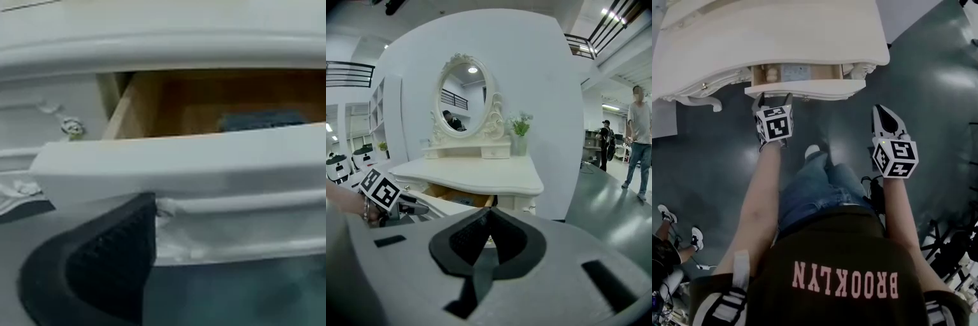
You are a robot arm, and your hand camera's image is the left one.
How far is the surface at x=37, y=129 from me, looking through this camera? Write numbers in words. twenty-four centimetres
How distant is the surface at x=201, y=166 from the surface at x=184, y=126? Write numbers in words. nineteen centimetres
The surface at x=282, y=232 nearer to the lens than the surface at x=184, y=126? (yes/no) yes
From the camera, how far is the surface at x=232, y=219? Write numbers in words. ten centimetres
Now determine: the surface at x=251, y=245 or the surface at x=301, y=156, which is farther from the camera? the surface at x=251, y=245
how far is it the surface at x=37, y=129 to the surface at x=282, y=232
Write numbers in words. twenty-four centimetres
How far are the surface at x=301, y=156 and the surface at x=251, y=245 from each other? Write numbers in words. six centimetres
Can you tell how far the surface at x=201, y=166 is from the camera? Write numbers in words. nine centimetres
